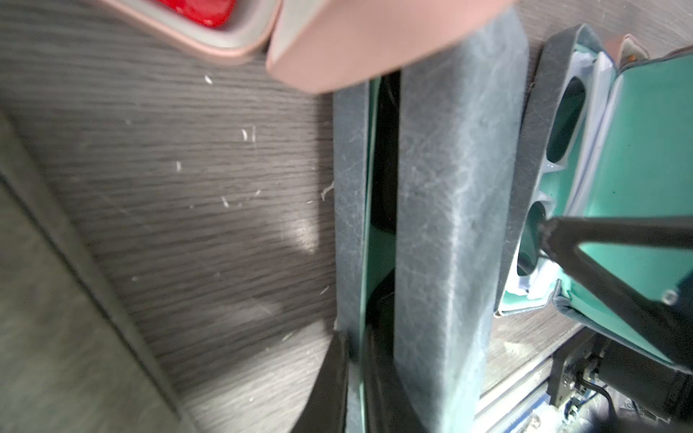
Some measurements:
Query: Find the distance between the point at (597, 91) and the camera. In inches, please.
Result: 5.7
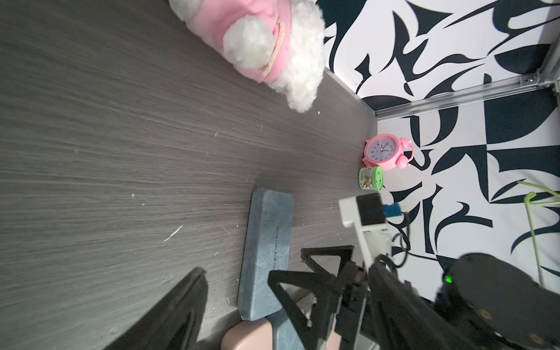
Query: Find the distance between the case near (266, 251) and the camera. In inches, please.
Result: 10.9
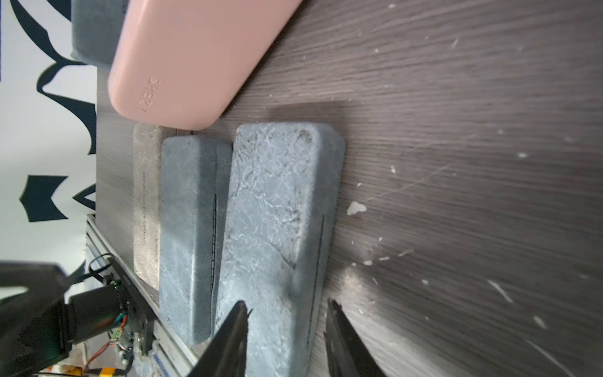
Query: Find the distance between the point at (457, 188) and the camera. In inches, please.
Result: 3.6
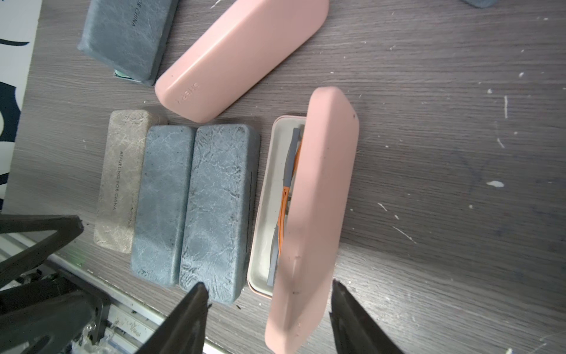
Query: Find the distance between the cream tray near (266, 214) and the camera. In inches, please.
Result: 7.6
